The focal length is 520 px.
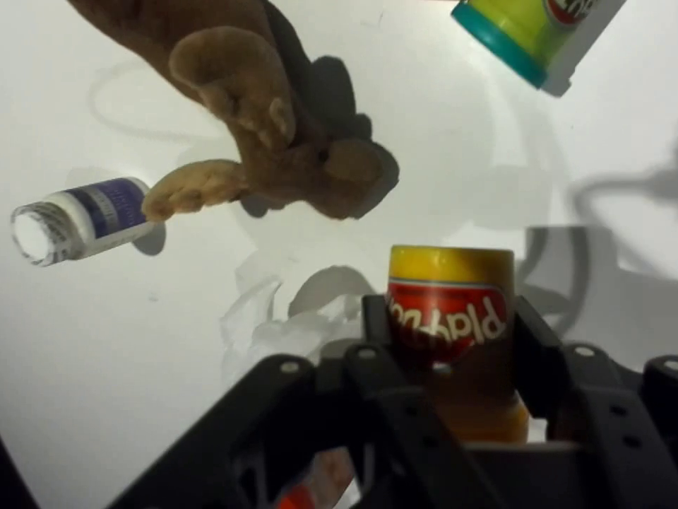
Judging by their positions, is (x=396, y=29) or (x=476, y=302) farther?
(x=396, y=29)

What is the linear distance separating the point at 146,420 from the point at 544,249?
0.396 m

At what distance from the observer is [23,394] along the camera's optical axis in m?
0.586

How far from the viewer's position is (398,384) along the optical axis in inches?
4.29

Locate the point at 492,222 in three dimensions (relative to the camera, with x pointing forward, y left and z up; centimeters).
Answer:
(27.6, -8.2, 1.7)

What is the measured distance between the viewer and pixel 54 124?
16.19 inches

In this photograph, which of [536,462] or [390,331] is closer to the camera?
[536,462]

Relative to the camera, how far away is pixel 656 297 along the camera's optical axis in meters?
0.252

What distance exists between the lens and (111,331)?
467 mm

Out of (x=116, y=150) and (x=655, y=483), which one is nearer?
(x=655, y=483)

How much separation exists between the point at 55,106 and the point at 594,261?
15.51 inches

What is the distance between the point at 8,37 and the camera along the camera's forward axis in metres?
0.404

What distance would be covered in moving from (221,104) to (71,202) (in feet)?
0.529

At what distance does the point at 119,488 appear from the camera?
557 mm

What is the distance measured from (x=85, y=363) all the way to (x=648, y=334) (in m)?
0.476

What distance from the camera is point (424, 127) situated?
276mm

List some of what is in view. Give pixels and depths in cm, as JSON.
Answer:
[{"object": "yellow tub", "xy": [450, 266], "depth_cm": 14.2}]

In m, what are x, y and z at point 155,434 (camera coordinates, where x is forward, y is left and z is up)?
(0.490, 0.172, -0.169)
